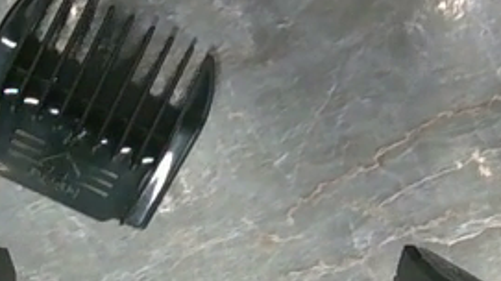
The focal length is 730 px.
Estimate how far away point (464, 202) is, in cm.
17.6
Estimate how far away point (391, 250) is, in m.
0.184
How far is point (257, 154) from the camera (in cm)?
17.4
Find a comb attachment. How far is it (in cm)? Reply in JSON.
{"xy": [91, 102], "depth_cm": 16.0}
